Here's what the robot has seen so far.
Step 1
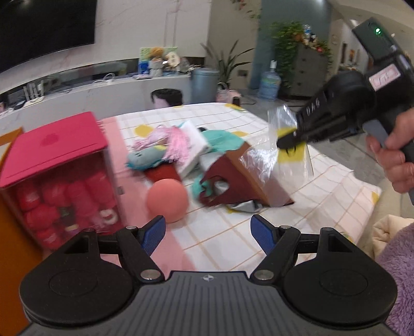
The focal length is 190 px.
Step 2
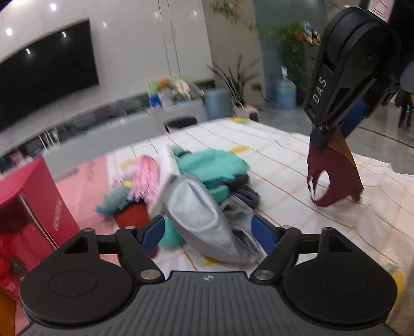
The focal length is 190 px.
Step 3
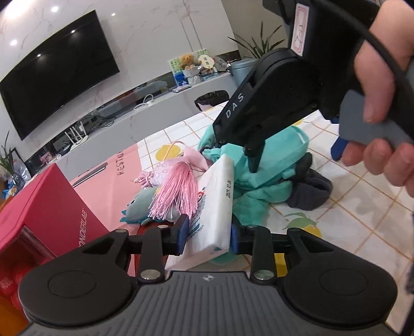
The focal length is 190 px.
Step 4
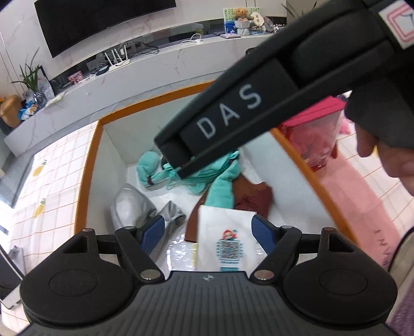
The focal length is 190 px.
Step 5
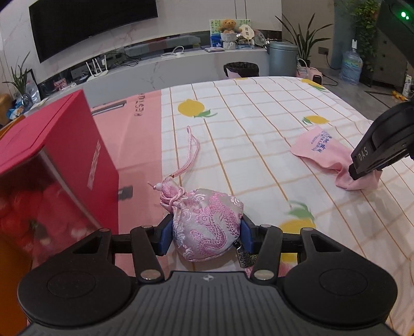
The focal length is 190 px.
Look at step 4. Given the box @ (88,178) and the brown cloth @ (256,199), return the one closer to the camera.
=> The box
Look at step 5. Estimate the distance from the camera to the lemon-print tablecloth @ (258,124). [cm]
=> 27 centimetres
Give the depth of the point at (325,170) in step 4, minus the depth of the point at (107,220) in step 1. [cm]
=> 8 centimetres
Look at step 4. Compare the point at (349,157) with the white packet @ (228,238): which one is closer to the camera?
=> The white packet @ (228,238)
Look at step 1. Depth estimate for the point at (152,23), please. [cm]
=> 135 centimetres
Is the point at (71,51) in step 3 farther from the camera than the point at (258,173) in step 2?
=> Yep
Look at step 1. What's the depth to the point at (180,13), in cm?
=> 140 centimetres
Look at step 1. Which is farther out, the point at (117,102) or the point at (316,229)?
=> The point at (117,102)
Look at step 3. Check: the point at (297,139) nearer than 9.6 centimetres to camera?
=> Nope
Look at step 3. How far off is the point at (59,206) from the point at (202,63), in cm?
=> 176 centimetres
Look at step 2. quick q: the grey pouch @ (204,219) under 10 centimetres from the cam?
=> Nope
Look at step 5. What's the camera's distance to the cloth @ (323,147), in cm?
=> 21 centimetres
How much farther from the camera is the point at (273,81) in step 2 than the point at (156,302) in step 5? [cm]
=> 224 centimetres
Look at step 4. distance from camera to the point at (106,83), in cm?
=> 133 centimetres
